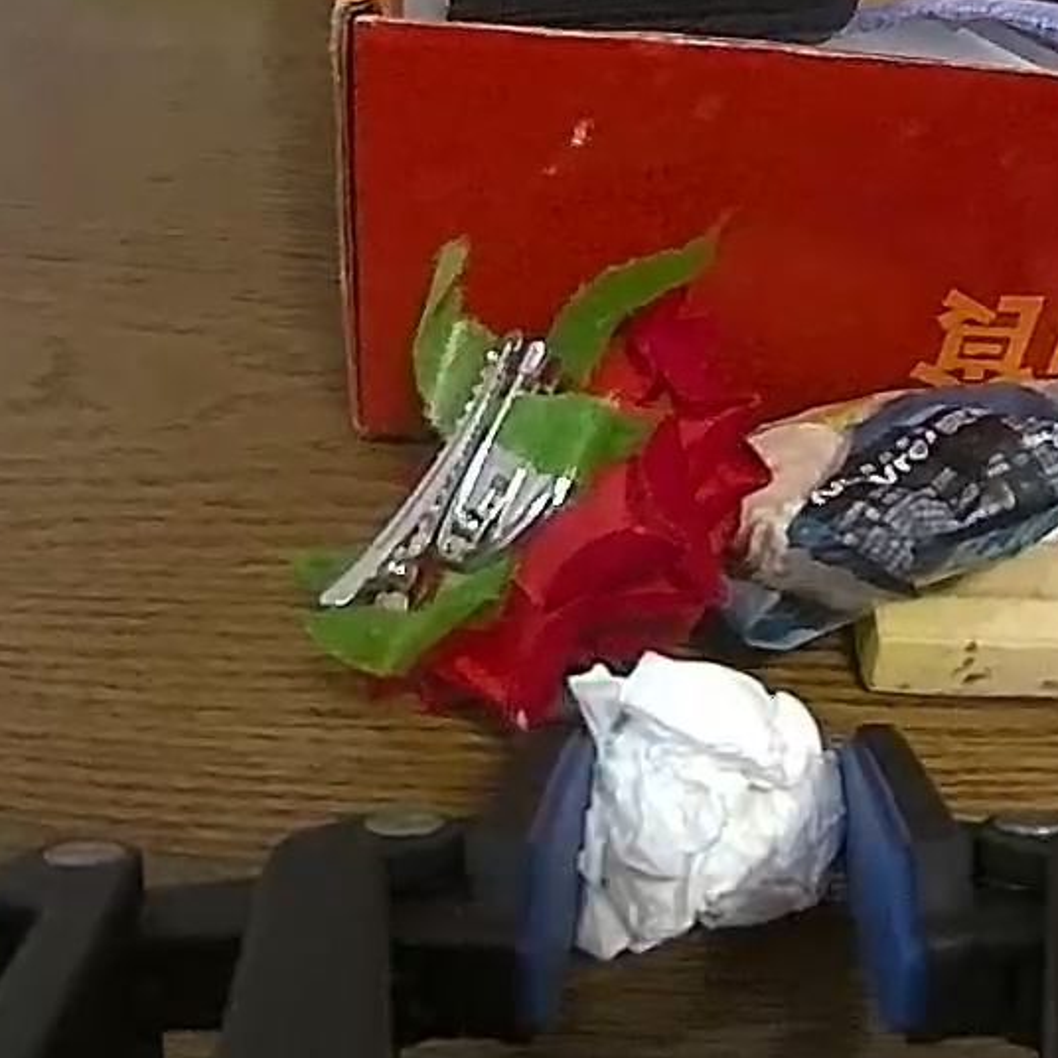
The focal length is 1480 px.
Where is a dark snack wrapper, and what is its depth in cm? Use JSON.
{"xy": [954, 476], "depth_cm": 18.3}
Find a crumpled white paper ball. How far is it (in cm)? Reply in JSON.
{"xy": [697, 812], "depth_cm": 13.8}
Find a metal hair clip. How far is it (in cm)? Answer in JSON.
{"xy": [451, 496], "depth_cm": 17.7}
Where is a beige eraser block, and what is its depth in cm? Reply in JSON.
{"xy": [978, 644], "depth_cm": 19.3}
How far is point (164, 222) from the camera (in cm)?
27.7
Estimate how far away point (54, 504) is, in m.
0.209
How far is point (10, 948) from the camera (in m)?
0.085
